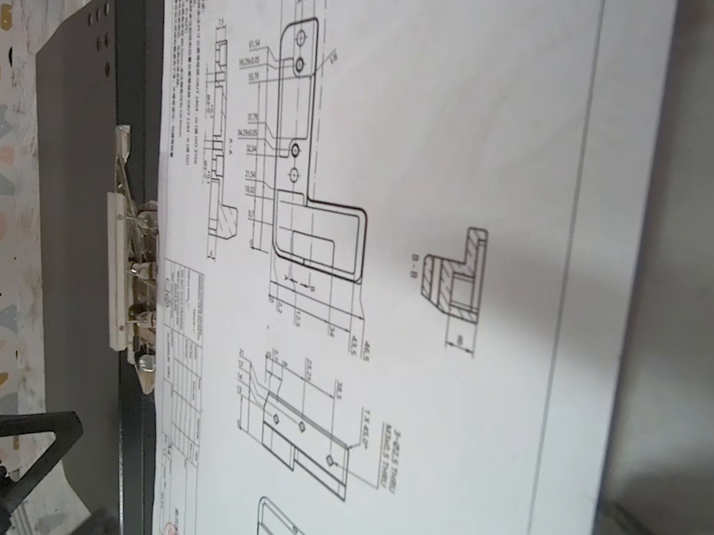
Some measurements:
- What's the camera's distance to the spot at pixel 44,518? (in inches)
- I'd say 20.4 inches.
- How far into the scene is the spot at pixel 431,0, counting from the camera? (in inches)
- It's roughly 4.5 inches from the lens.
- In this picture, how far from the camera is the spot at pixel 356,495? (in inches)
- Around 5.8 inches.
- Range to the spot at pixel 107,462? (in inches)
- The spot at pixel 107,462 sits about 11.9 inches away.
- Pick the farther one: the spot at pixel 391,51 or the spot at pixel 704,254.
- The spot at pixel 391,51 is further.
